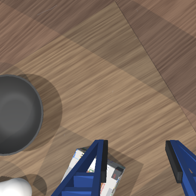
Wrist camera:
**Question:** How much lateral travel brings the tool tip in line with the bulb?
**Answer:** 16.8 centimetres to the left

**Question:** how far is the hand from the bowl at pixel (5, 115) at the finger tips
**Answer:** 38.6 centimetres

**Question:** What distance along the pointing axis separates the jaws from the bulb?
**Answer:** 22.2 centimetres

**Question:** Looking at the wrist camera feed, what's the up/down separation between the bulb and the gripper's pointing line?
**Answer:** 19.6 centimetres down

